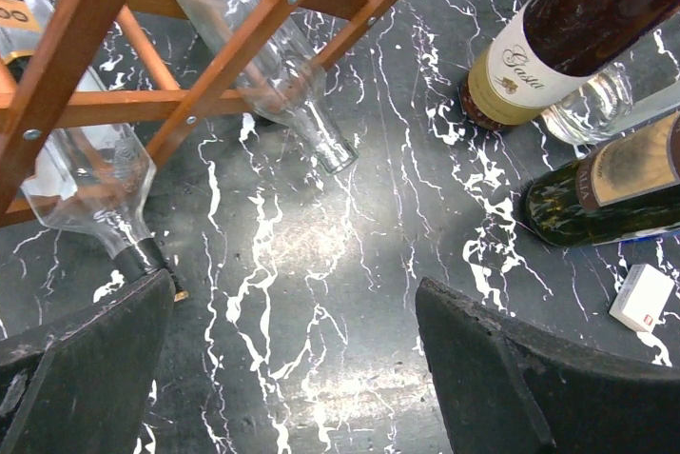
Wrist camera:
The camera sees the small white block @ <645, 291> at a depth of 363 mm.
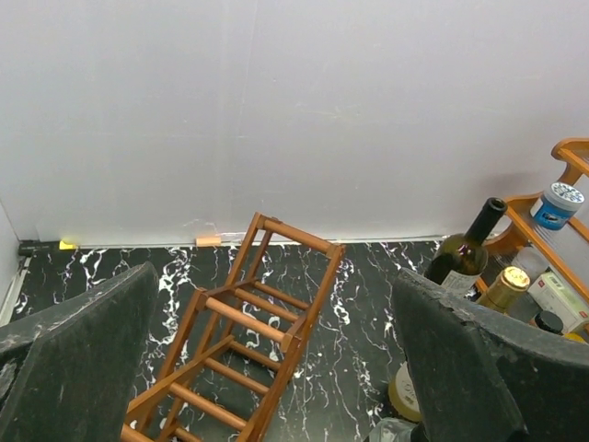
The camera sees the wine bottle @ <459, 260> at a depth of 612 mm.
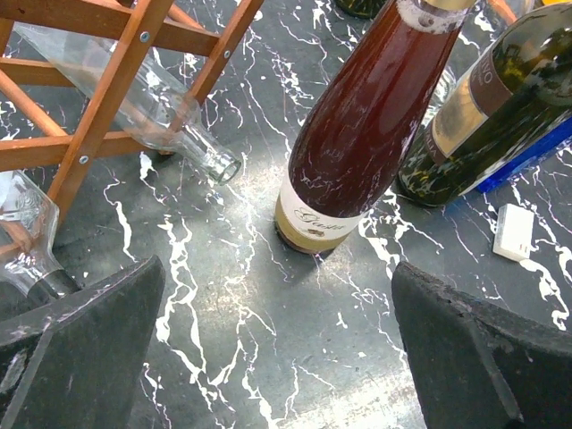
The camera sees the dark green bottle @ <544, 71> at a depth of 241 mm.
